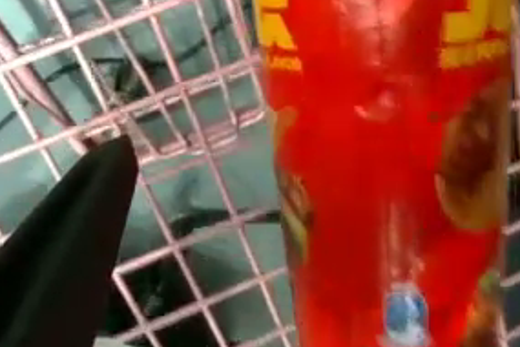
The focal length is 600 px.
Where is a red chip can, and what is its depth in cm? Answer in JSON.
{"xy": [380, 121], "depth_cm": 13.1}
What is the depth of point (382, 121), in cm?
13.1
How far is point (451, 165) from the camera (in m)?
0.137
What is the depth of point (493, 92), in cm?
13.6
